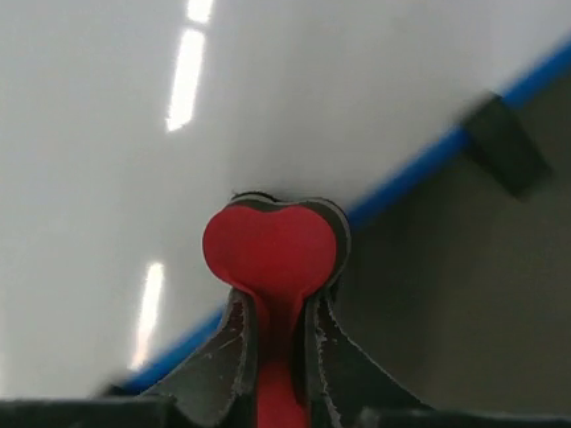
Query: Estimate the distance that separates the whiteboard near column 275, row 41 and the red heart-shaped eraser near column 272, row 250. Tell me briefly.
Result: Roughly 6.3 centimeters in a straight line.
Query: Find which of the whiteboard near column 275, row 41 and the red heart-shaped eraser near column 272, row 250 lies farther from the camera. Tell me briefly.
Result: The whiteboard is further away.
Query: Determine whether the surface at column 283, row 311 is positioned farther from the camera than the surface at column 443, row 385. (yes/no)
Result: No
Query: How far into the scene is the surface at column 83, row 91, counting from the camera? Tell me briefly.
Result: The camera is 15.7 centimeters from the surface at column 83, row 91.
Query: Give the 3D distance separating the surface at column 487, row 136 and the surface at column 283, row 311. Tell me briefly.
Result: About 8.1 centimeters apart.
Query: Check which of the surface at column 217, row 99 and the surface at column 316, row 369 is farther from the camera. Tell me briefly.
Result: The surface at column 217, row 99 sits farther back.
